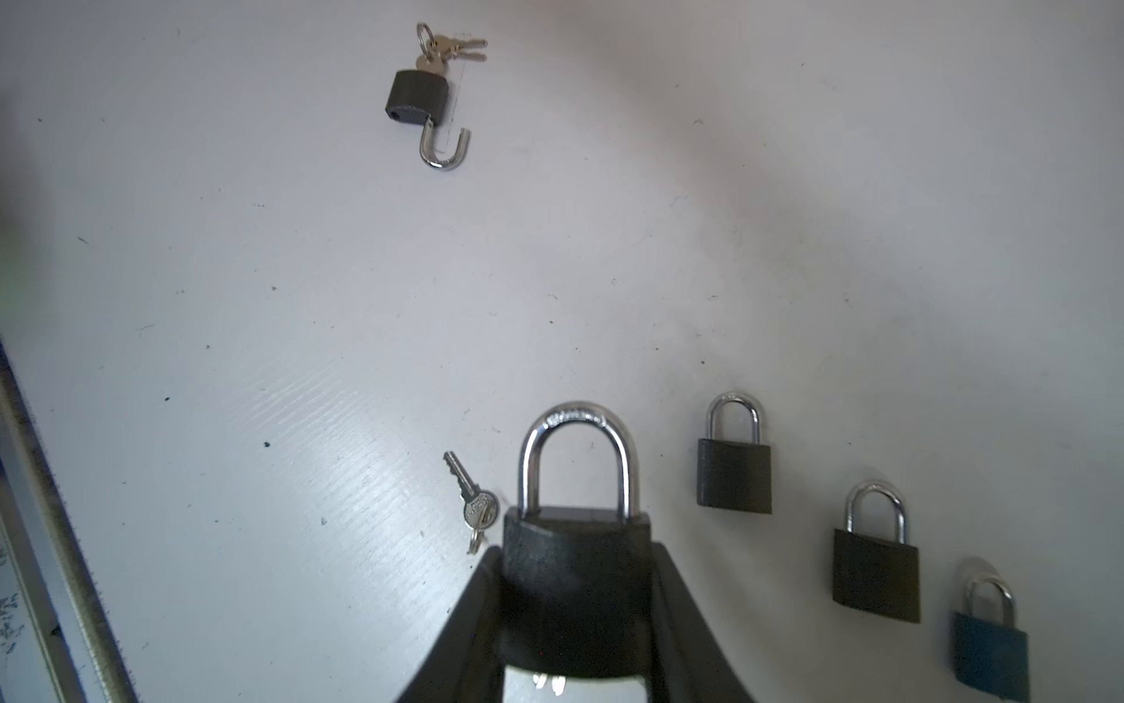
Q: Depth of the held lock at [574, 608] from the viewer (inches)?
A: Roughly 3.1 inches from the viewpoint.
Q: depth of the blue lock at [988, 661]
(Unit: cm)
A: About 16.0 centimetres from the camera.
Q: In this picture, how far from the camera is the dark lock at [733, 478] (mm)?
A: I'd say 180 millimetres.
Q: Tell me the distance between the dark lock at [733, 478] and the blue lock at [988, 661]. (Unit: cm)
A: About 11.7 centimetres apart.
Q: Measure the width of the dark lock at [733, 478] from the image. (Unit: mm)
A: It's about 34 millimetres across.
